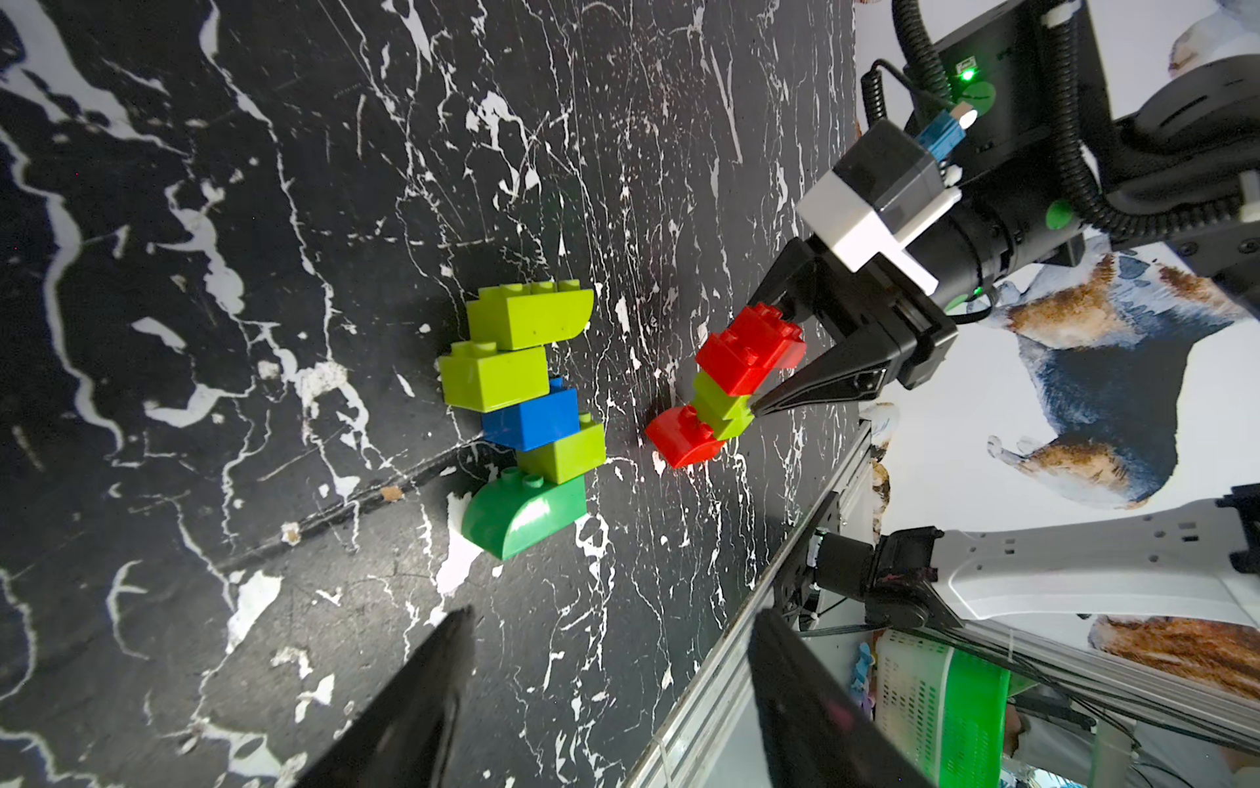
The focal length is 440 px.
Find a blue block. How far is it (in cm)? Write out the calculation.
Position in the image: (527, 425)
Edge pixels: (484, 436), (577, 401)
Size in pixels = sqrt((577 - 484)**2 + (436 - 401)**2) = 99 px
Physical size ~ 4.2 cm
Depth = focal length * physical size / size in pixels = 440 * 4.2 / 99 = 18.7 cm
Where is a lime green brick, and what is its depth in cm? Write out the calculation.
Position in the image: (540, 313)
Edge pixels: (468, 319), (591, 311)
Size in pixels = sqrt((591 - 468)**2 + (319 - 311)**2) = 123 px
Physical size ~ 5.2 cm
Depth = focal length * physical size / size in pixels = 440 * 5.2 / 123 = 18.6 cm
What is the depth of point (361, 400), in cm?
16.0
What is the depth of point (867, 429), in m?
0.728
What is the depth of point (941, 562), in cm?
42.3
